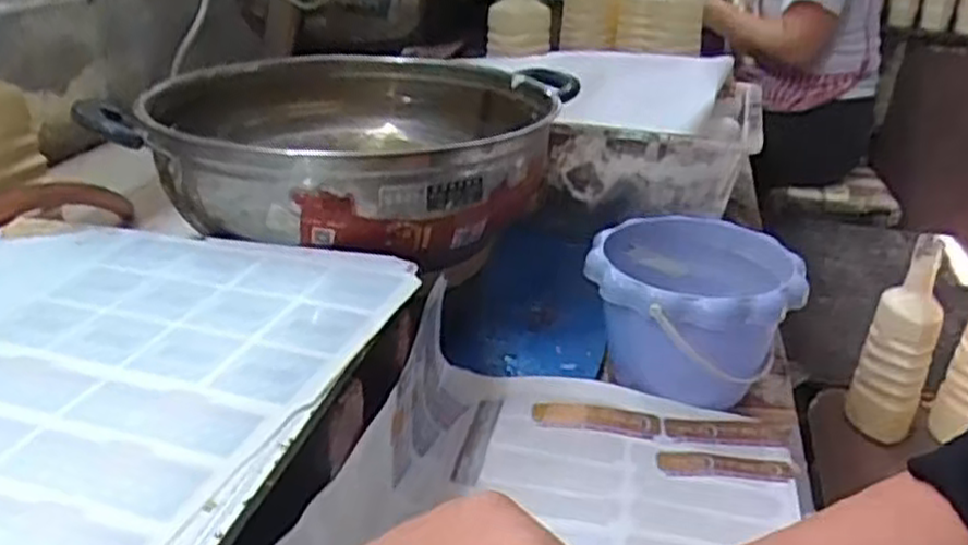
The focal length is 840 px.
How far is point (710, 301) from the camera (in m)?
0.595
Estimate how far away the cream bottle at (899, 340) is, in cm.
106.7
